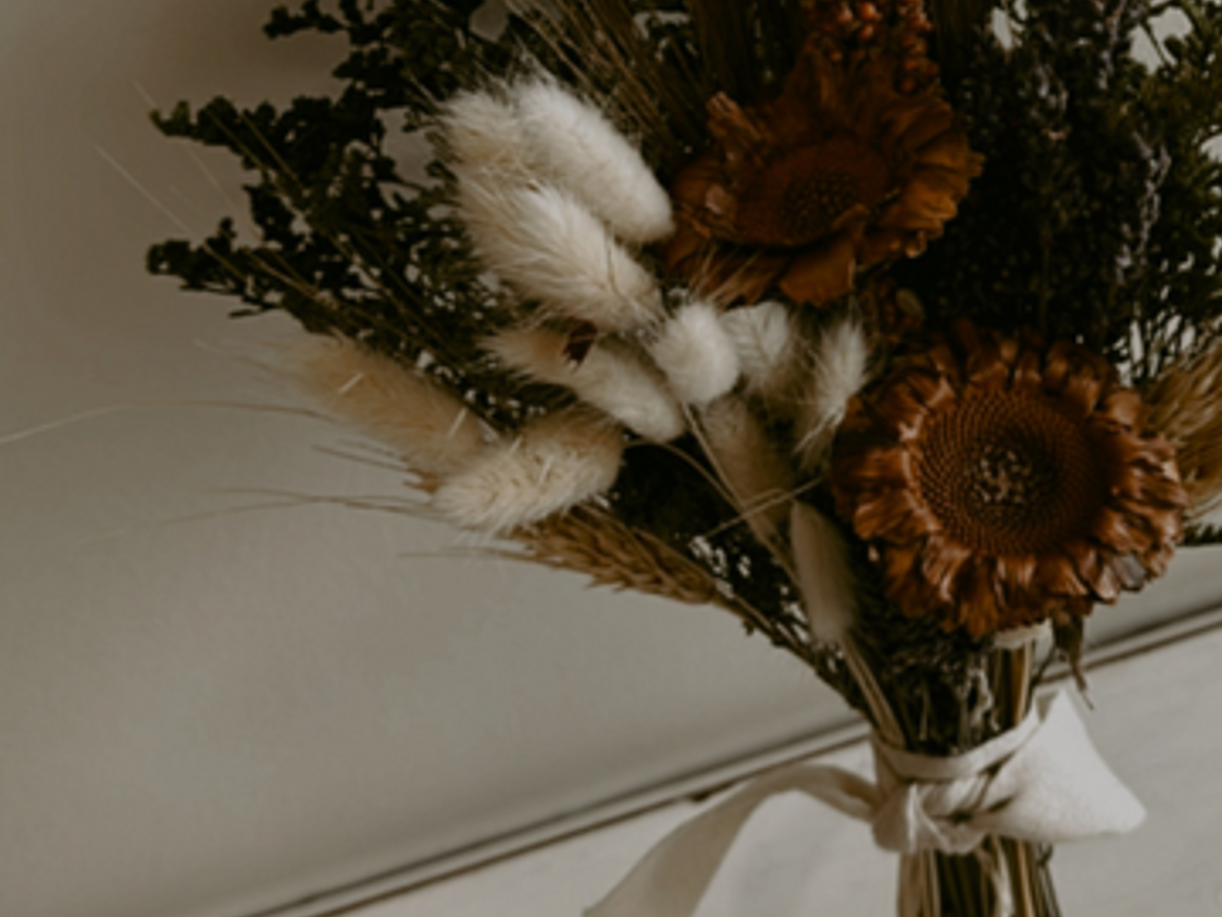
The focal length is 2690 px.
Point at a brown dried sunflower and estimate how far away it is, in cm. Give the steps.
Pixel: (1006, 483)
Edge pixels: (836, 450), (1179, 517)
Span in pixels = √((1179 − 836)² + (517 − 450)²) = 349 px
Actual span ≈ 6.5 cm
Distance = focal length × actual span ÷ span in pixels = 2690 × 6.5 ÷ 349 = 50.1 cm
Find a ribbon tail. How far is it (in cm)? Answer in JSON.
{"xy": [687, 877], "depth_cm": 61.8}
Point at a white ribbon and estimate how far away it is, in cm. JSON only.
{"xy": [897, 820], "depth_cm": 57.3}
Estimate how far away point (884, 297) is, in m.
0.517
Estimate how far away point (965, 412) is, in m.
0.503
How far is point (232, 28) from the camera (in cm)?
57.5
